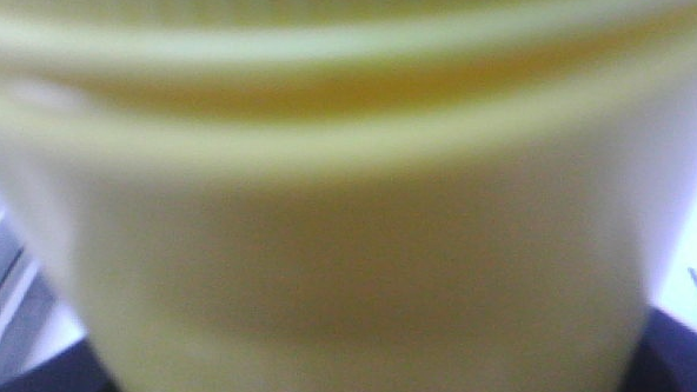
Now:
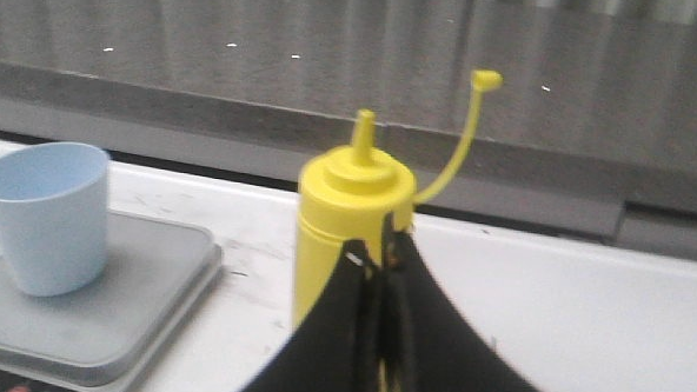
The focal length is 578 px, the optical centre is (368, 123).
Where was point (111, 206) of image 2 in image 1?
out of view
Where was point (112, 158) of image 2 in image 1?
out of view
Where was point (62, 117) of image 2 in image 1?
out of view
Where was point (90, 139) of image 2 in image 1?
out of view
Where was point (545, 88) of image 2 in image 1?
out of view
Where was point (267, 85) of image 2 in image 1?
out of view
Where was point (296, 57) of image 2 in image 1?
out of view
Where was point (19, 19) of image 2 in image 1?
out of view
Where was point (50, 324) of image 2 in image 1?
out of view
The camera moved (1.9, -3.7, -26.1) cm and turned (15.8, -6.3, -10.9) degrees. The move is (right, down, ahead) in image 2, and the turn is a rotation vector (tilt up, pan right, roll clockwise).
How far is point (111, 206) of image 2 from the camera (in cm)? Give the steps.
In image 1: out of view, so can't triangulate
Depth by eye ≈ 54.9 cm
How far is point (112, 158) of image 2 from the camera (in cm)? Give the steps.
In image 1: out of view, so can't triangulate
Depth by eye ≈ 64.0 cm
